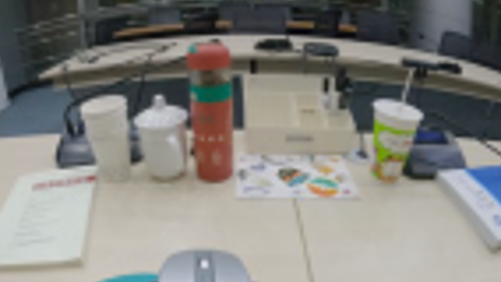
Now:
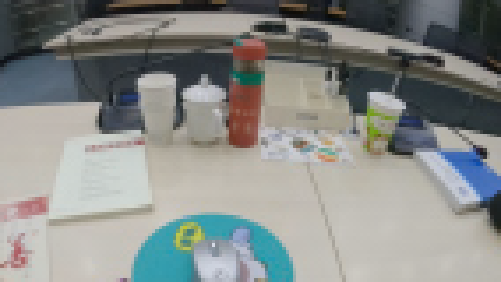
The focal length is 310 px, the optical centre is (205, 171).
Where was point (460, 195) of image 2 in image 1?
[496, 226]
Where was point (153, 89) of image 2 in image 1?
[98, 115]
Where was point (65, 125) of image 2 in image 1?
[26, 159]
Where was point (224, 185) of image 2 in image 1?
[176, 233]
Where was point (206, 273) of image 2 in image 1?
out of view
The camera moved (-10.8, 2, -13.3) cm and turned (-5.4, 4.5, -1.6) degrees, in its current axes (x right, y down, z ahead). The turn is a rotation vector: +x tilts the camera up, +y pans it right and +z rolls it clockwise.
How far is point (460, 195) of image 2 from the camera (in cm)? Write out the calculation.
Match in image 1: (496, 226)
Lens distortion: too large to triangulate
Depth ≈ 49.1 cm
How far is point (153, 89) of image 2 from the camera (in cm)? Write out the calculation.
Match in image 1: (98, 115)
Lens distortion: too large to triangulate
Depth ≈ 58.1 cm
